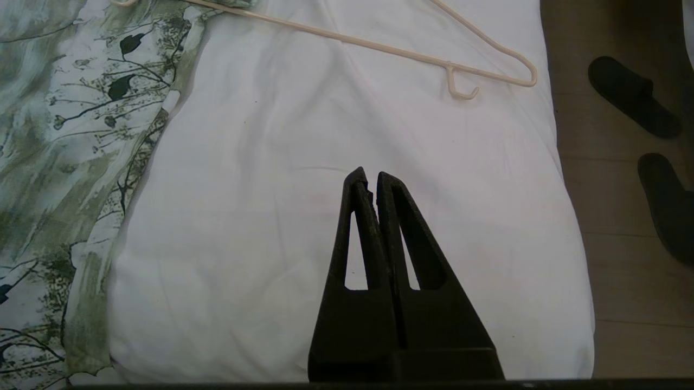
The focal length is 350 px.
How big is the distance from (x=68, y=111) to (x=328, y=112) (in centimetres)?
19.2

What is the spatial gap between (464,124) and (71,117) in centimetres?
28.8

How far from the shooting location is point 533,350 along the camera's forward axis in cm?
22.0

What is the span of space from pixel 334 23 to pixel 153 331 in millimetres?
263

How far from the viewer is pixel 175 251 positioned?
0.228 meters

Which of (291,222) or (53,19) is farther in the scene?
(53,19)

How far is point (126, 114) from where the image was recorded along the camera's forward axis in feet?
0.846

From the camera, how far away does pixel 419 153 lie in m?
0.244

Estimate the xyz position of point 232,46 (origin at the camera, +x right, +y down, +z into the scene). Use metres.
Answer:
(-0.095, -0.122, 0.286)

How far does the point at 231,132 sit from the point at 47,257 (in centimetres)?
14.0

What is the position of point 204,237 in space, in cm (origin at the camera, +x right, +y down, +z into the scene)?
(-9.6, 2.7, 23.1)

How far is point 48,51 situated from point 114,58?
0.057m

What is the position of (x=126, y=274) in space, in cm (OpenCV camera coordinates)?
(-14.3, 5.1, 22.4)

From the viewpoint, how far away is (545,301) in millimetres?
226

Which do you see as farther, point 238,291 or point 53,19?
point 53,19

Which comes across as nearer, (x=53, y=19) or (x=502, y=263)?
(x=502, y=263)

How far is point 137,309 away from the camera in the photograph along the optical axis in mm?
223

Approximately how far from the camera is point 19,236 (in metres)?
0.224

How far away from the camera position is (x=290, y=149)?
24.7 cm

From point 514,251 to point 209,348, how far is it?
0.209 meters

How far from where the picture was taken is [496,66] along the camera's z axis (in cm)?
27.4
